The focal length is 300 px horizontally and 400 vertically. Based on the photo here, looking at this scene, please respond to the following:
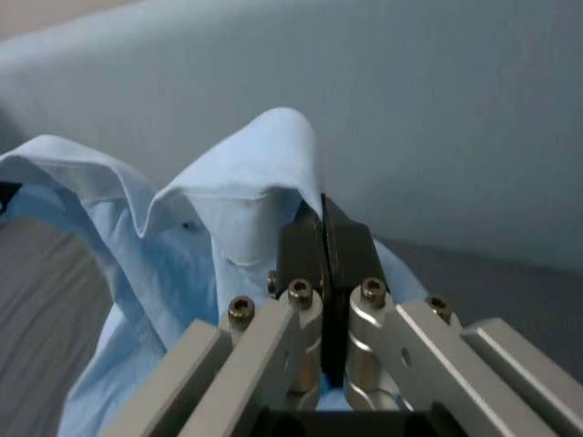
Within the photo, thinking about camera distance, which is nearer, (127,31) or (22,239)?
(127,31)

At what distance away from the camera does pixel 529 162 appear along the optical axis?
16.04 inches

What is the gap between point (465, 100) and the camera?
0.403 m

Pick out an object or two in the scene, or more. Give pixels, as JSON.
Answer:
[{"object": "shirt", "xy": [237, 182]}]

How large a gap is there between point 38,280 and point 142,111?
0.413m

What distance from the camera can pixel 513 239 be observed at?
0.475 meters

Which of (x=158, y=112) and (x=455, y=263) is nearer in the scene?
(x=455, y=263)

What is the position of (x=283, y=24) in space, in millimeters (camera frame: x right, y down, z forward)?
(-8, -229, 461)

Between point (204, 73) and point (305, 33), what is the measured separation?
0.751 feet

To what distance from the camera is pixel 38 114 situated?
0.963 m

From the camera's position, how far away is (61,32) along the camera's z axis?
0.744 m

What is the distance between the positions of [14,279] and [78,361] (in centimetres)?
38.7

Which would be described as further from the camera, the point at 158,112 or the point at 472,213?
the point at 158,112

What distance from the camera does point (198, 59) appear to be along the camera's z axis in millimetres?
568

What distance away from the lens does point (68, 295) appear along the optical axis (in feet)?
2.231

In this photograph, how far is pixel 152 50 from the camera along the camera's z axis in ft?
1.990

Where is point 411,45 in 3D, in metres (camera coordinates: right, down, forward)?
(0.166, -0.177, 0.398)

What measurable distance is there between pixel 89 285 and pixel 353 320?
2.521 ft
